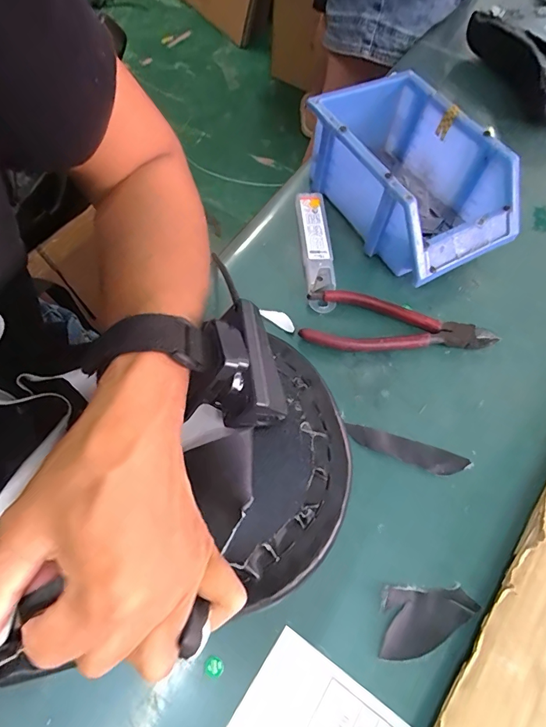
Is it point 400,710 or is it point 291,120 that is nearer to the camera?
point 400,710

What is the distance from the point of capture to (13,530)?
0.163 m

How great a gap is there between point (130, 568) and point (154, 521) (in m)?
0.019

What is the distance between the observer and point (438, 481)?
29.3 cm

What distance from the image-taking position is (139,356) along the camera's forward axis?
0.654 feet

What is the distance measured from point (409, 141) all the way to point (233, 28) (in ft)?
6.599

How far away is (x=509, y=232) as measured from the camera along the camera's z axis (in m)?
0.368

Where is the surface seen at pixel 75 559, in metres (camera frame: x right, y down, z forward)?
(-0.073, 0.073, 0.158)

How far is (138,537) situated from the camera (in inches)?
6.59

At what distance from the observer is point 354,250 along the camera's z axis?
0.387 metres

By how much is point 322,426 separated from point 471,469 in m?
0.123

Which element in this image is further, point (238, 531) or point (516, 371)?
point (516, 371)

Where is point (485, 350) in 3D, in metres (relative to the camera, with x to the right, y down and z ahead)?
(0.172, -0.011, 0.344)

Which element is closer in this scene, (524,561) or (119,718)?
(119,718)

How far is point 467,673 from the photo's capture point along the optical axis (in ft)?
0.760

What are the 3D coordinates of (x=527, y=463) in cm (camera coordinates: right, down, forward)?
(17.9, 7.0, 29.9)

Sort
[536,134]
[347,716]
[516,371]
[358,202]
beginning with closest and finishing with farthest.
[347,716]
[516,371]
[358,202]
[536,134]

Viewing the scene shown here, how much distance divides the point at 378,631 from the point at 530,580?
0.097 metres

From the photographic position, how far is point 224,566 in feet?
0.671

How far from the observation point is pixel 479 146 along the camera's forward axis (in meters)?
0.369

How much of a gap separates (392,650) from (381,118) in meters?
0.461

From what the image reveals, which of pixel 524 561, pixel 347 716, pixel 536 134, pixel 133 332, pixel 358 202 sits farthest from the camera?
pixel 536 134

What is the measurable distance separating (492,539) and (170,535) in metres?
0.210
